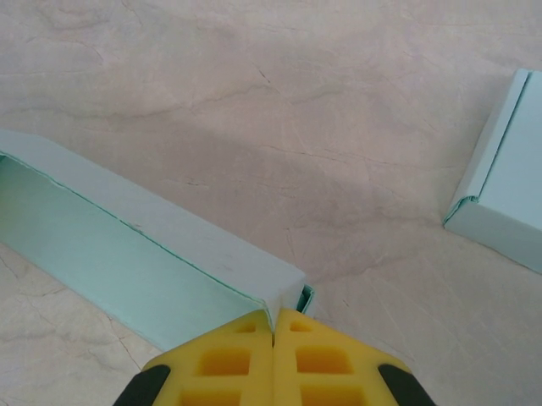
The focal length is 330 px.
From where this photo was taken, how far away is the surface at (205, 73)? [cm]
29.5 centimeters
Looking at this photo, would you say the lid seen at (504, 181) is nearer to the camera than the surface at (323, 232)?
Yes
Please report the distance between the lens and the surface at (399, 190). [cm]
22.7 centimeters
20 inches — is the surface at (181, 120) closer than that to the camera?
Yes
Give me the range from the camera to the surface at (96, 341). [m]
0.213 meters
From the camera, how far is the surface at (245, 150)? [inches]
10.1 inches
